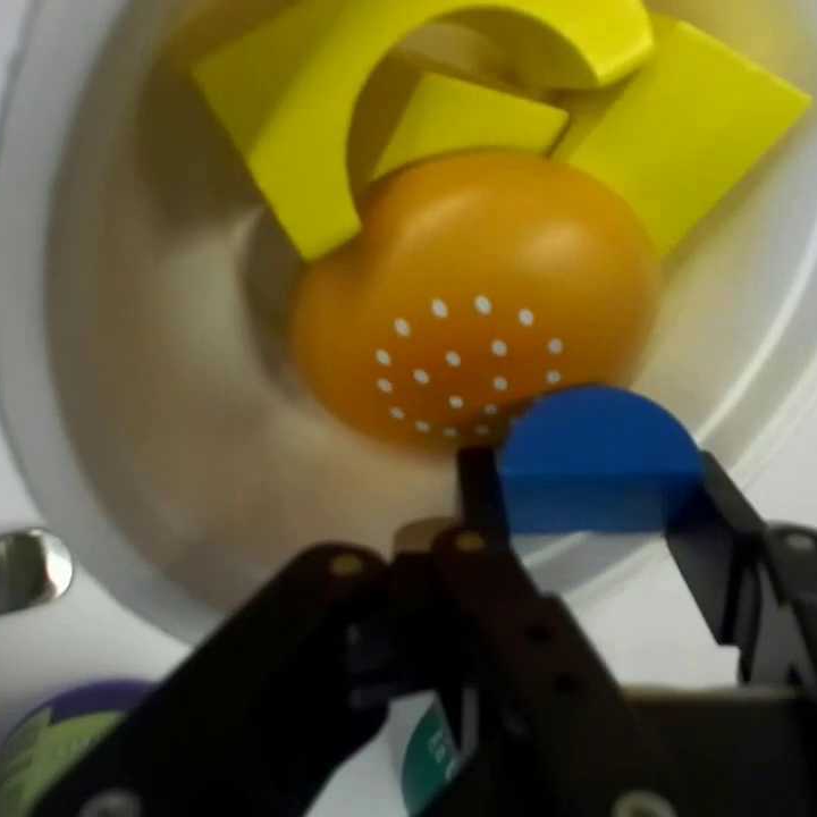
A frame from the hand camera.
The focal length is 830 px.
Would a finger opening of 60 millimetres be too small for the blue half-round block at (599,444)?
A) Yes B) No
B) No
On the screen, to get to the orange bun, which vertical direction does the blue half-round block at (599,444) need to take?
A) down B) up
B) up
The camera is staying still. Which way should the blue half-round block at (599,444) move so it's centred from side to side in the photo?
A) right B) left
B) left
